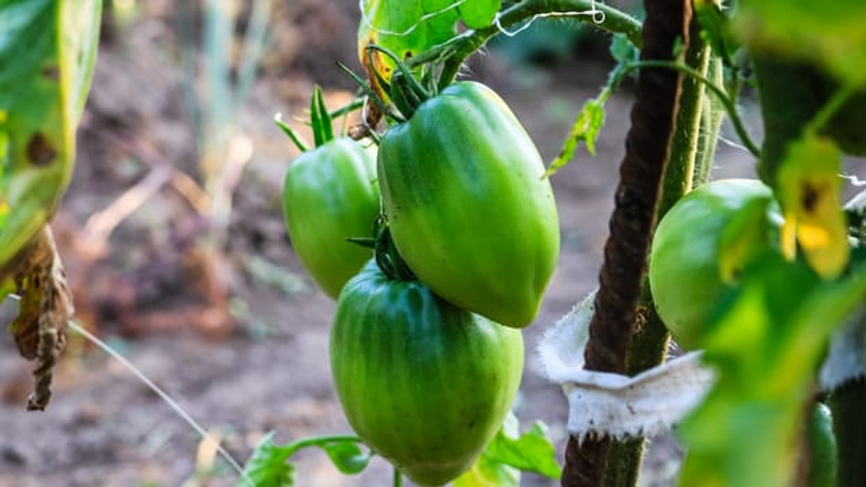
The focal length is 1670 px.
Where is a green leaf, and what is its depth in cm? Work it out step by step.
Location: (581, 132)
Edges: (549, 176), (606, 96)
Size in pixels = √((606 − 549)² + (176 − 96)²) = 98 px
True size ≈ 2.9 cm
Depth = focal length × true size / size in pixels = 1670 × 2.9 / 98 = 49.4 cm
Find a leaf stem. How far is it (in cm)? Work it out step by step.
Location: (713, 89)
Edges: (638, 61), (759, 149)
Size in pixels = √((759 − 638)² + (149 − 61)²) = 150 px
True size ≈ 4.2 cm
Depth = focal length × true size / size in pixels = 1670 × 4.2 / 150 = 46.8 cm
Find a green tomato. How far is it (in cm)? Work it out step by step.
Location: (472, 205)
Edges: (433, 99), (517, 324)
Size in pixels = √((517 − 433)² + (324 − 99)²) = 240 px
True size ≈ 8.4 cm
Depth = focal length × true size / size in pixels = 1670 × 8.4 / 240 = 58.5 cm
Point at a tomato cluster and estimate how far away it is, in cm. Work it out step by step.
Location: (430, 274)
Edges: (422, 483), (442, 91)
Size in pixels = √((442 − 422)² + (483 − 91)²) = 393 px
True size ≈ 14.5 cm
Depth = focal length × true size / size in pixels = 1670 × 14.5 / 393 = 61.6 cm
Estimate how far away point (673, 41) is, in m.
0.494
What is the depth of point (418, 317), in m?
0.621
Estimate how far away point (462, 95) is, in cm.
59.6
